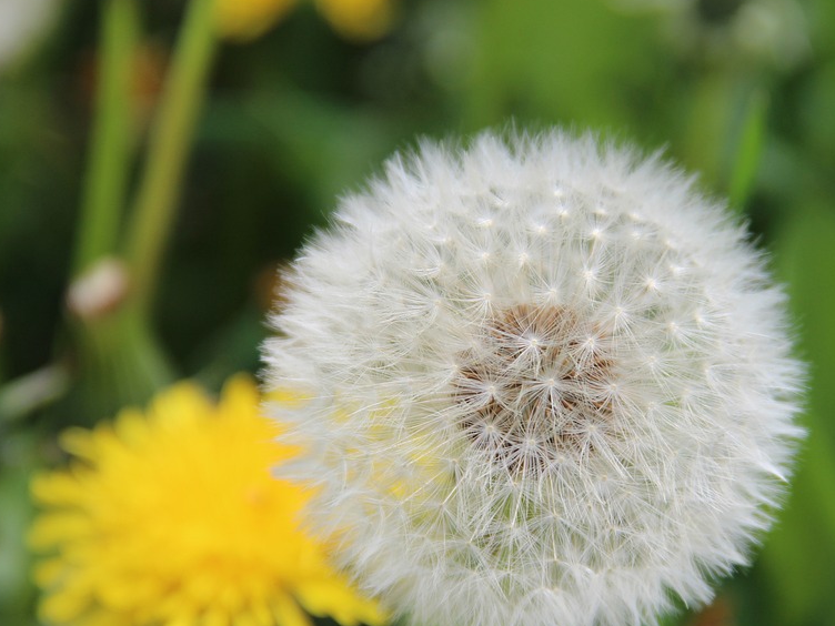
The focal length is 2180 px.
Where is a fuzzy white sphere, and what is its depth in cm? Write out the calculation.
Pixel: (534, 392)
Edge pixels: (324, 234), (747, 549)
Apparent size = sqrt((747 - 324)^2 + (549 - 234)^2) = 527 px
Real size: about 4.2 cm
Depth = focal length * real size / apparent size = 2180 * 4.2 / 527 = 17.4 cm
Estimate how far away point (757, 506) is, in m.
0.175
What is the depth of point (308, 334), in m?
0.176
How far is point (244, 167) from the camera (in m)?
0.301
